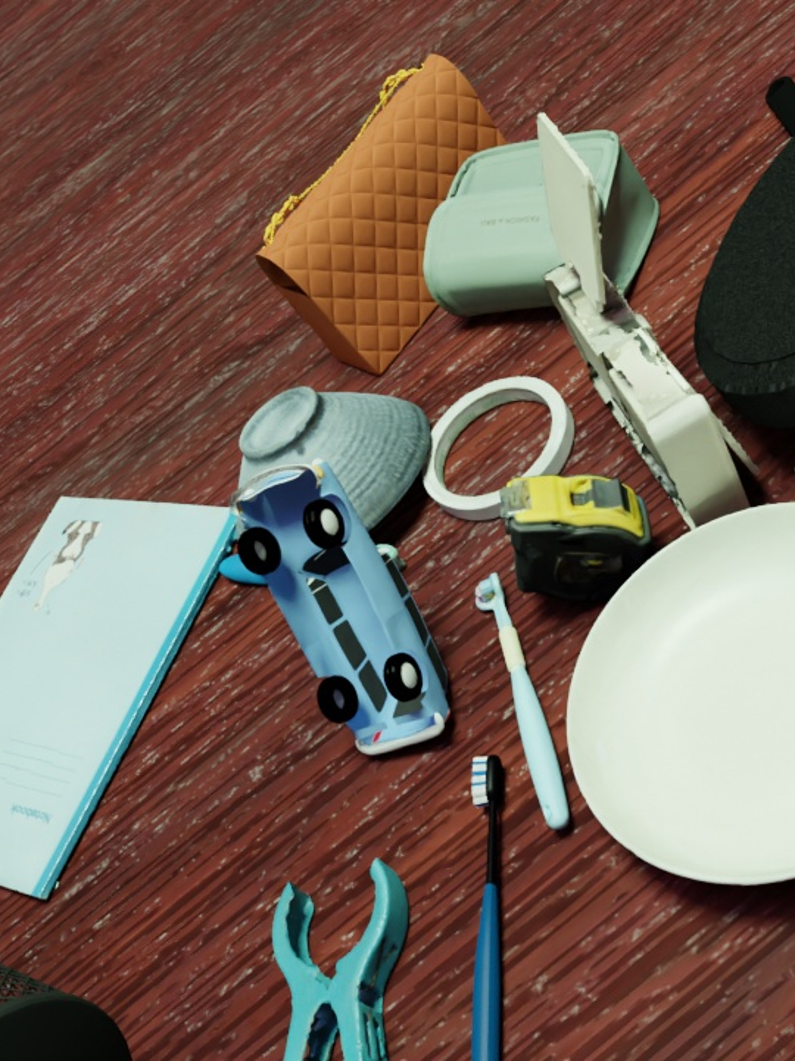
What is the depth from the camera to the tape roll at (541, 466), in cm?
77.0
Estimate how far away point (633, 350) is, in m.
0.626
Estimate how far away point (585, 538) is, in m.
0.644
